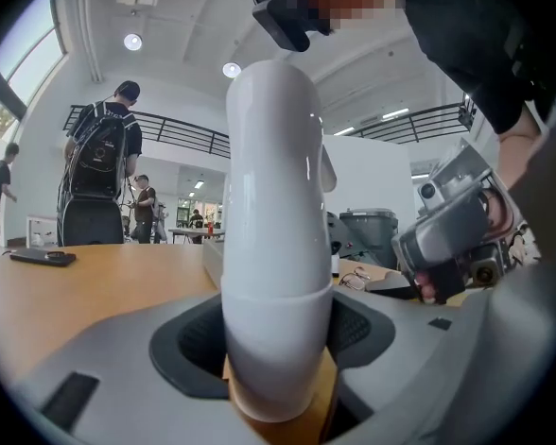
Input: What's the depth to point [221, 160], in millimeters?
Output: Roughly 4887 mm.
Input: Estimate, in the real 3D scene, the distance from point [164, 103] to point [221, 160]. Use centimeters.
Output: Around 325.9 cm, point to point.
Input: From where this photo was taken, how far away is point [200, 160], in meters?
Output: About 4.400 m from the camera.
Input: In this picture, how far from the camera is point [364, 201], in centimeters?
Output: 262.6 cm or so.
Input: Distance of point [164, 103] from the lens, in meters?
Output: Maybe 3.306 m.
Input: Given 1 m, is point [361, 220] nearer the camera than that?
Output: No
